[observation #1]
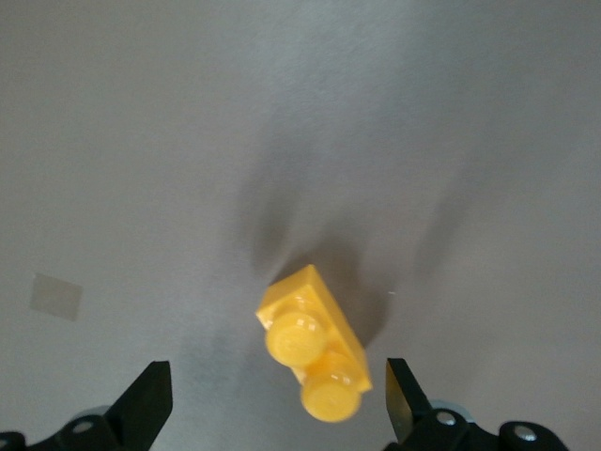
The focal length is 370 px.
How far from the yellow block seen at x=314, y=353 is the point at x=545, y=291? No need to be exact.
14 centimeters.
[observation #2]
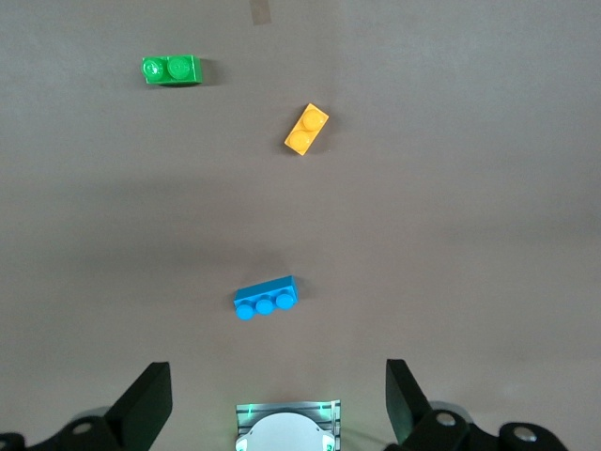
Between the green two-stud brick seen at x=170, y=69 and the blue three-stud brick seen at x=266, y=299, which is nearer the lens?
The green two-stud brick.
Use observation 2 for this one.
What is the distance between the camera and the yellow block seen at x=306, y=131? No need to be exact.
48 centimeters.
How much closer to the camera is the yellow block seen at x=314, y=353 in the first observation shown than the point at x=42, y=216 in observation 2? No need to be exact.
38 centimeters.
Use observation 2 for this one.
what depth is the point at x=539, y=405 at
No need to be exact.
70 centimeters.
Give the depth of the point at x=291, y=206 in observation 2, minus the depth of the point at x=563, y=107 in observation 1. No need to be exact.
37 centimeters.
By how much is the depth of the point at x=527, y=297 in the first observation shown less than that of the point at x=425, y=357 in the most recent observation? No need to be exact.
45 centimeters.
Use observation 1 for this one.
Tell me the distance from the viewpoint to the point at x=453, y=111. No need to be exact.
19 centimeters.
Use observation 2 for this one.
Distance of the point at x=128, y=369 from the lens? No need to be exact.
64 centimeters.
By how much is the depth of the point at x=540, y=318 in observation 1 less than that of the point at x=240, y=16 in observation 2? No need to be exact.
26 centimeters.
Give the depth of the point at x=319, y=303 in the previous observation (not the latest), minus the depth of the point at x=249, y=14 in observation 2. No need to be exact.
-30 centimeters.
